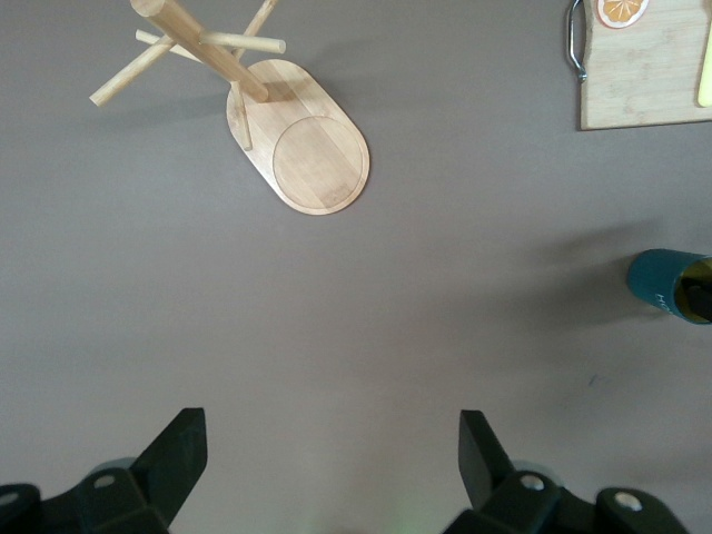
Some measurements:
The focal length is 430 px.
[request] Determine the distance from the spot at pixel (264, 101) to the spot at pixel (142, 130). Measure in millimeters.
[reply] Around 174 mm.
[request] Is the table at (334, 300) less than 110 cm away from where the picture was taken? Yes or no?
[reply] yes
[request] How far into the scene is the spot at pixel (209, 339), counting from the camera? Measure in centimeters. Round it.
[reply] The camera is 63 cm from the spot at pixel (209, 339).
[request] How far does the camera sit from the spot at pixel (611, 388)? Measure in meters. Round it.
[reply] I'd estimate 0.62 m.
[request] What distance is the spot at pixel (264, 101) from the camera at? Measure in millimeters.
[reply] 560 mm from the camera.
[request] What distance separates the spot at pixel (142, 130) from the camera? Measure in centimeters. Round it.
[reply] I'd estimate 58 cm.
